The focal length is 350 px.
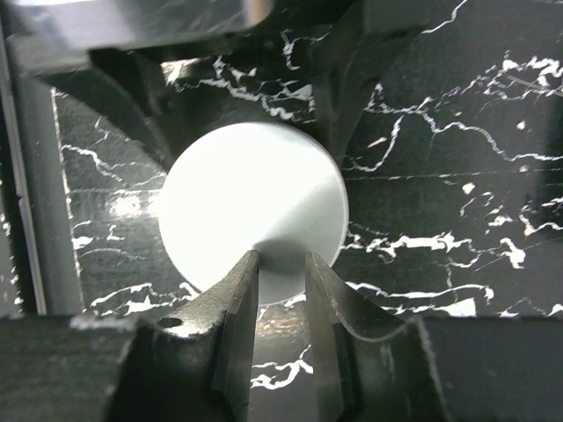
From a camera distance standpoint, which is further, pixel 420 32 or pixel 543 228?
pixel 543 228

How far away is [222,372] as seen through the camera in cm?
6.6

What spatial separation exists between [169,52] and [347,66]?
0.298 feet

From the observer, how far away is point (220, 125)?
0.699 feet

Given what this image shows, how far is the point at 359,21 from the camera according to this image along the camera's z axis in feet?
0.349

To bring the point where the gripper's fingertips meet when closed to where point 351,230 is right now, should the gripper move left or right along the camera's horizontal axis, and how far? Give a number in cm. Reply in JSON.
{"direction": "right", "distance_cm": 4.4}

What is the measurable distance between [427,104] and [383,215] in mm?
73

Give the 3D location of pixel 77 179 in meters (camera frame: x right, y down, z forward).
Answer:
(-0.133, -0.022, 0.219)

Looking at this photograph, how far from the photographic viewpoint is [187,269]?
0.152m

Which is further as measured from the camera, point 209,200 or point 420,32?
point 209,200

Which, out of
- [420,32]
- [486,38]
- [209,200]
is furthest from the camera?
[486,38]

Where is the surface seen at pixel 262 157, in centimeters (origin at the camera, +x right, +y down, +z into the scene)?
(-1.0, -2.4, 14.7)

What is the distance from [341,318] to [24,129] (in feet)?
0.795

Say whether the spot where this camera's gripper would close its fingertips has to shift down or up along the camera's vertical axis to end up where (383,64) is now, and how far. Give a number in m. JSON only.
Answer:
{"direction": "up", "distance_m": 0.076}

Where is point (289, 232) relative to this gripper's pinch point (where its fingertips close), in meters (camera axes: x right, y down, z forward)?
(0.004, -0.012, 0.001)

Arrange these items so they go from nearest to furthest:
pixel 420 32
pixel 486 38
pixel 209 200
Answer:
1. pixel 420 32
2. pixel 209 200
3. pixel 486 38

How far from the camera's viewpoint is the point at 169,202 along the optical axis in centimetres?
14.9

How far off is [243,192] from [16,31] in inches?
7.58

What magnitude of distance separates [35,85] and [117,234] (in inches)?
4.14

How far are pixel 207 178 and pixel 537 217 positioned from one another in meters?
0.208

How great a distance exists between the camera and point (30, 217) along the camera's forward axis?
0.228m

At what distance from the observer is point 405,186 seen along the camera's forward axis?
216 mm

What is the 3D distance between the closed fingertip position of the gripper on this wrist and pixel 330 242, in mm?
23

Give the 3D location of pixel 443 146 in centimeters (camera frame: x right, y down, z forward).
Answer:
(9.9, -4.2, 21.3)

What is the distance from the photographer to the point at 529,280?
0.223 meters

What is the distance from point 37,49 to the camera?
96 millimetres

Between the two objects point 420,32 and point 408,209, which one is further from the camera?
point 408,209
